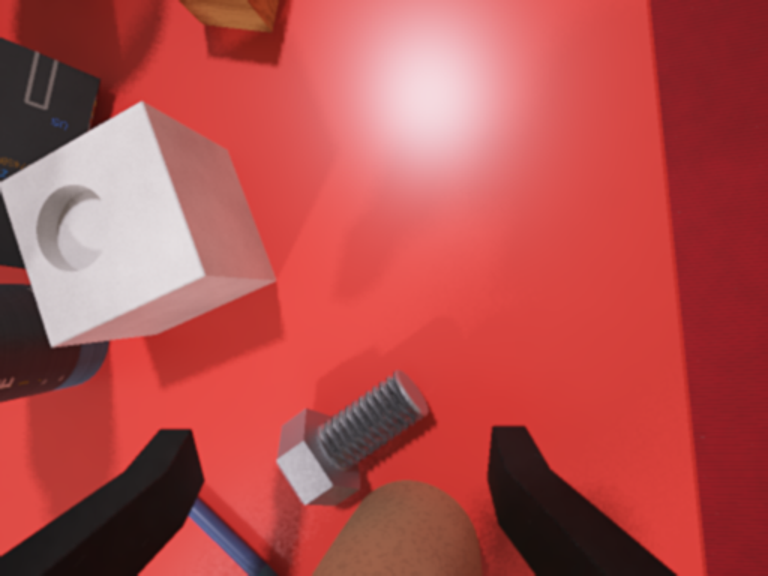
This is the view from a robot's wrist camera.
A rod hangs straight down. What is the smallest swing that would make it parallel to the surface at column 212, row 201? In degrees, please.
about 0°
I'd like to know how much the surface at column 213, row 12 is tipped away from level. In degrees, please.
about 90°
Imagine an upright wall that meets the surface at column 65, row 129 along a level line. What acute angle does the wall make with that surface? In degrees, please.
about 34°
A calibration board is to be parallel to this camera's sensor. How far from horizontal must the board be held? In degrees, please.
about 12°
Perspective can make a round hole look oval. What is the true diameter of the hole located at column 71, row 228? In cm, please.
about 3 centimeters
